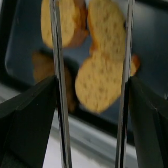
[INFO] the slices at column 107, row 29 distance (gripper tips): 16.7 centimeters.
